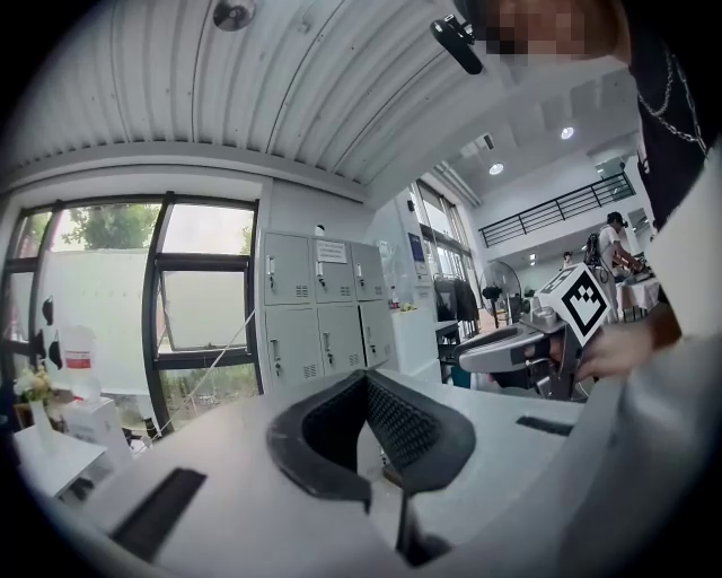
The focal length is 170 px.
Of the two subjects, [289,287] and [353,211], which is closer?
[289,287]

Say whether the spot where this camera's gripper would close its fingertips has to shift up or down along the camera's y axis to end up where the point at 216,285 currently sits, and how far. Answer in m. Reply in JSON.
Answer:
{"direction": "up", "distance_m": 0.079}

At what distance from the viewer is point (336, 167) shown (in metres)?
1.686

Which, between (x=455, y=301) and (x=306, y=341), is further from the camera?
(x=455, y=301)

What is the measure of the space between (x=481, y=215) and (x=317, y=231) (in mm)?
6922

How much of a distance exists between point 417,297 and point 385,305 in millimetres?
1169

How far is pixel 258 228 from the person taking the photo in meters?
1.280

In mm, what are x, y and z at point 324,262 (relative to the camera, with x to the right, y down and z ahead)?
(-246, -165, 1082)

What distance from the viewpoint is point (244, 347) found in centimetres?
131.8

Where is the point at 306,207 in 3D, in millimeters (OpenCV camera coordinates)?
(-574, -829, 1609)

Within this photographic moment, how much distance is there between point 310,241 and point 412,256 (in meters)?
1.764

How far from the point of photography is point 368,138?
138.5 cm

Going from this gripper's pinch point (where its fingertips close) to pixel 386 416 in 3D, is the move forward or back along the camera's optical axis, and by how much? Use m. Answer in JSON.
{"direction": "back", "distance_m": 0.030}

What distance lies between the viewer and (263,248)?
0.871m

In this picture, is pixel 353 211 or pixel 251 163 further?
pixel 353 211

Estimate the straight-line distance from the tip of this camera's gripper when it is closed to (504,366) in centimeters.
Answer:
15.9

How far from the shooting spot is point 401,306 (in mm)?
1452

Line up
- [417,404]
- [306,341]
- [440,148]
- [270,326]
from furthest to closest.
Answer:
[440,148] → [306,341] → [270,326] → [417,404]

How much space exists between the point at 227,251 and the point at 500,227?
7.417 m

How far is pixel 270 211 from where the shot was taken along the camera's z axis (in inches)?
54.18

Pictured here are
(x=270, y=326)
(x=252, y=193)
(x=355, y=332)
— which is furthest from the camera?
(x=252, y=193)

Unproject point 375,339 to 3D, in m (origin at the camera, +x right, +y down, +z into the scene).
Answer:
(0.090, 0.359, 1.157)

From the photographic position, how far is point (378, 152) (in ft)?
5.155

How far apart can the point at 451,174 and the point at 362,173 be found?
426.4cm

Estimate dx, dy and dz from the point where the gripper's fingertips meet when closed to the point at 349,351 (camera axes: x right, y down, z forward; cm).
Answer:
(-9.1, 35.2, 92.9)

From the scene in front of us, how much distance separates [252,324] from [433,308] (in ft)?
7.790

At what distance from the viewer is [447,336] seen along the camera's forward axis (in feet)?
7.781
